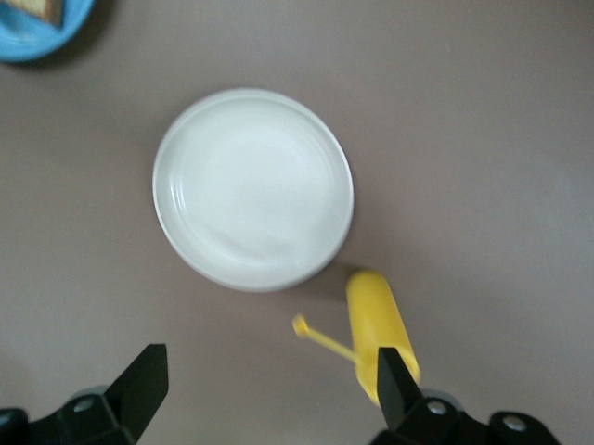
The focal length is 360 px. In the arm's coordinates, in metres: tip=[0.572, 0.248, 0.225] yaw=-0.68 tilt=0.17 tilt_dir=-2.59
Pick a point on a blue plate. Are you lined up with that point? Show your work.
Blue plate: pixel (28, 37)
Where the gripper would land: (298, 224)
Error right in the picture: about -0.250 m
Error up in the picture: about 0.182 m
Picture right, in the arm's axes = (cos(yaw), sin(yaw)) = (cos(-0.68), sin(-0.68)) = (0.778, -0.629)
Picture up, in the arm's axes = (-sin(yaw), cos(yaw)) = (0.629, 0.778)
Move = error right * picture right + error up * picture up = -0.250 * (0.778, -0.629) + 0.182 * (0.629, 0.778) = (-0.080, 0.299) m
Goal = tip + move = (0.572, 0.248) + (-0.080, 0.299) = (0.492, 0.547) m
Distance to move = sqrt((-0.080)^2 + 0.299^2) = 0.310 m
Lined up (within 0.02 m)? 0.310 >= 0.02, so no
